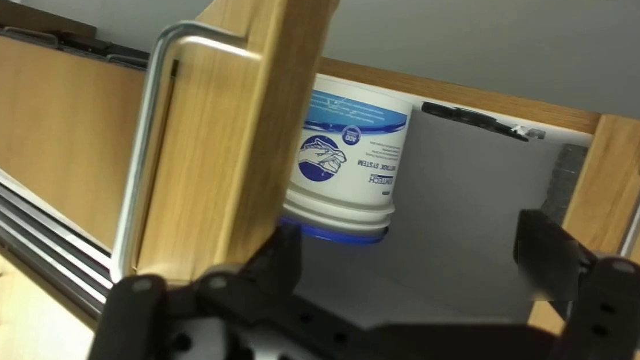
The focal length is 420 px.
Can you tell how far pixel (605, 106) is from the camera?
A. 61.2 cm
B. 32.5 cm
A.
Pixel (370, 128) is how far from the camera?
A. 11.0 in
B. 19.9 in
B.
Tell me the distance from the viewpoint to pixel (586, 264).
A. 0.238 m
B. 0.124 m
B.
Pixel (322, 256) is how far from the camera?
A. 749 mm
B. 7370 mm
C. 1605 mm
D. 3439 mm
A.
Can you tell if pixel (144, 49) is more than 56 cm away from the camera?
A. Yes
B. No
A.
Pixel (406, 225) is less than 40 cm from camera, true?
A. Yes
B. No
B.
